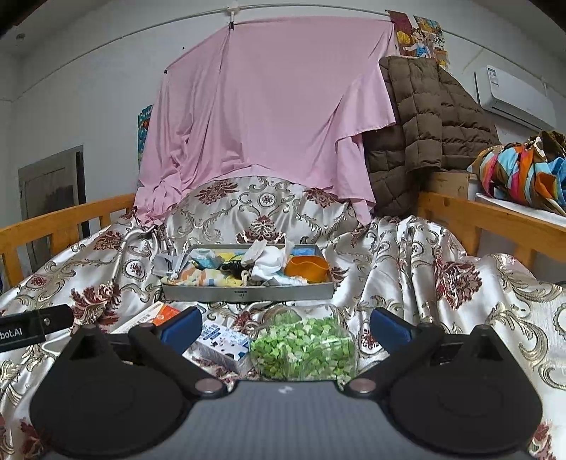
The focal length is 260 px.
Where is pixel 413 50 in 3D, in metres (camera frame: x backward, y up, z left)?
(-1.055, 1.114, -0.723)

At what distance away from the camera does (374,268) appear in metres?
0.543

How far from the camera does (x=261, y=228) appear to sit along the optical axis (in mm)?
788

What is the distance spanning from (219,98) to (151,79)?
49.0 centimetres

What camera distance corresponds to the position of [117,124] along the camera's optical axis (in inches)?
47.73

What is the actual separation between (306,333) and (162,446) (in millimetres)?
320

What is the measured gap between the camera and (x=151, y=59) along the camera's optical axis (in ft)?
3.614

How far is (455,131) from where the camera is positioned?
0.728 meters

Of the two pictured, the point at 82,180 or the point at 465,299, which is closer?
the point at 465,299

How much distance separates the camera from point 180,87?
113.4 centimetres

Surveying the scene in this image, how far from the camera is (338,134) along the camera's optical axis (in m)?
0.925

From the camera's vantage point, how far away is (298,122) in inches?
45.48

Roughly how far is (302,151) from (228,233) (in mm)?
625

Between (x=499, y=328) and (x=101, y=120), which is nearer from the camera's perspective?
(x=499, y=328)

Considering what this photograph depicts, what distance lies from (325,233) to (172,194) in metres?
0.686

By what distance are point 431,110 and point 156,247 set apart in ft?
3.103

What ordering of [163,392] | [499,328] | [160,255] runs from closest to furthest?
[163,392] < [499,328] < [160,255]

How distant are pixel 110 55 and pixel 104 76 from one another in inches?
6.61

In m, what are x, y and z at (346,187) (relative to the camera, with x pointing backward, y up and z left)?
(-0.905, 0.209, -0.212)

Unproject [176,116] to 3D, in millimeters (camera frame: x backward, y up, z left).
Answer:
(-1165, 674, 572)

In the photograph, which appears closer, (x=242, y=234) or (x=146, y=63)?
(x=242, y=234)

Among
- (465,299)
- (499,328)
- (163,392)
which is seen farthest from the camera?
(465,299)

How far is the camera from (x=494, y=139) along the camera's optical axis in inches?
27.93
